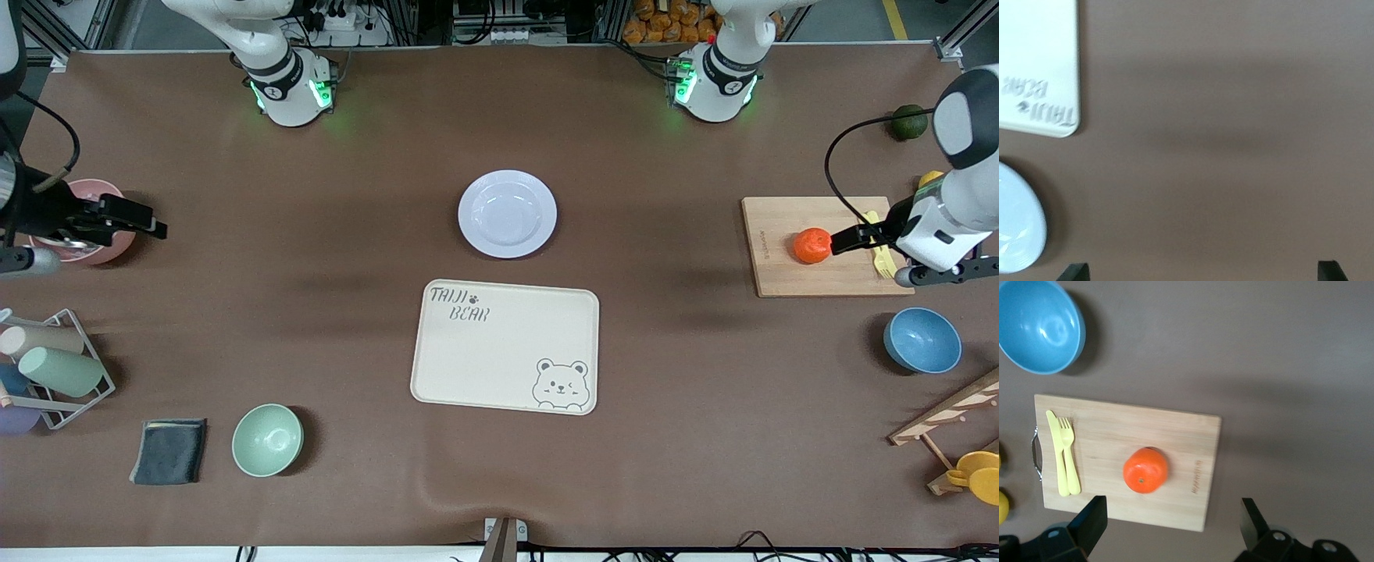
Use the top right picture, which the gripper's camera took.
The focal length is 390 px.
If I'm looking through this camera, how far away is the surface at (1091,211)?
~68.3 centimeters.
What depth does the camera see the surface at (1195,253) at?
~63.6 centimeters.
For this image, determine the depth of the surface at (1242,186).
~57.4 centimeters.
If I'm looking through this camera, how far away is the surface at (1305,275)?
~58.0 centimeters.
